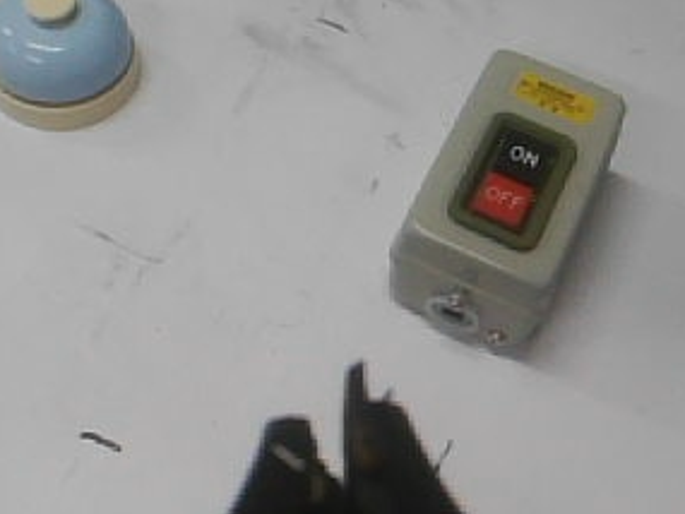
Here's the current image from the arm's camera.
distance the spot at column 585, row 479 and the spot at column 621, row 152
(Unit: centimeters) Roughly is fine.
14 cm
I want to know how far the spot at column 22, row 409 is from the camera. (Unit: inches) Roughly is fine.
16 in
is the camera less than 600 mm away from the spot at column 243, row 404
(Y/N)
Y
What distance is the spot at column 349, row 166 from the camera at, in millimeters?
474 mm
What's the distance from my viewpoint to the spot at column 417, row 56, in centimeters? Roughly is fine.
51 cm
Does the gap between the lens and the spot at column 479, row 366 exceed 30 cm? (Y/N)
Y
